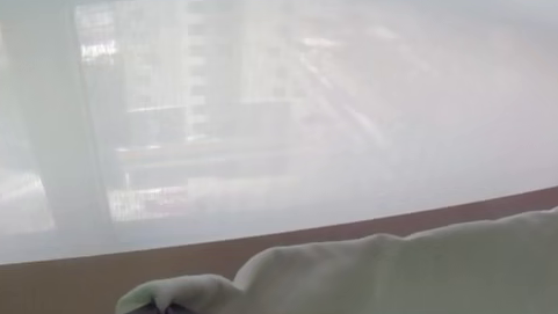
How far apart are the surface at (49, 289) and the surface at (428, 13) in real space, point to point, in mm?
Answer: 524 mm
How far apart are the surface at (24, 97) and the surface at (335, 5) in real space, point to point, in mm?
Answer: 365 mm
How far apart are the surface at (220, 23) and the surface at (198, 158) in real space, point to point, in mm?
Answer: 171 mm
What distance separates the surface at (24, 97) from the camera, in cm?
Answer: Somewhere near 36.9 cm.
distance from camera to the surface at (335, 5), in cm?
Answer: The surface at (335, 5) sits about 43.9 cm away.
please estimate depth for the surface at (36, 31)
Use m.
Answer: Depth: 0.339 m.
